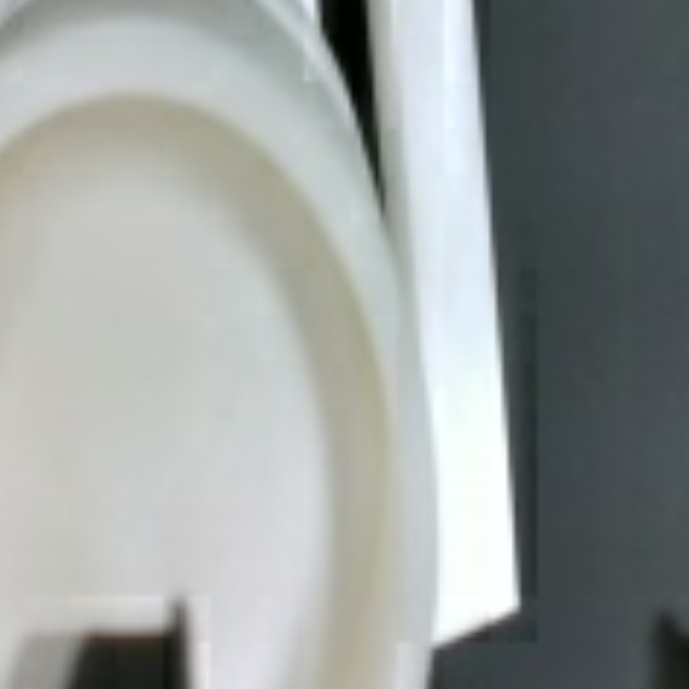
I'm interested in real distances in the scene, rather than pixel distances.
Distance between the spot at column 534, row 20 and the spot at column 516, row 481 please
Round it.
Around 7 cm, point to point.
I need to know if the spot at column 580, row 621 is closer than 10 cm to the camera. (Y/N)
N
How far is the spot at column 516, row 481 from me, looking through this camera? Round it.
26 cm.
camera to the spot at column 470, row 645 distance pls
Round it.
27 cm or so.
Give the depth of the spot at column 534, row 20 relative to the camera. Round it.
About 25 cm.
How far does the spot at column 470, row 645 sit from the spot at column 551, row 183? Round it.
Approximately 8 cm.
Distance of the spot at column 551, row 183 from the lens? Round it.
Somewhere near 26 cm.
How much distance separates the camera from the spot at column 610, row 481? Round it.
Maybe 27 cm.
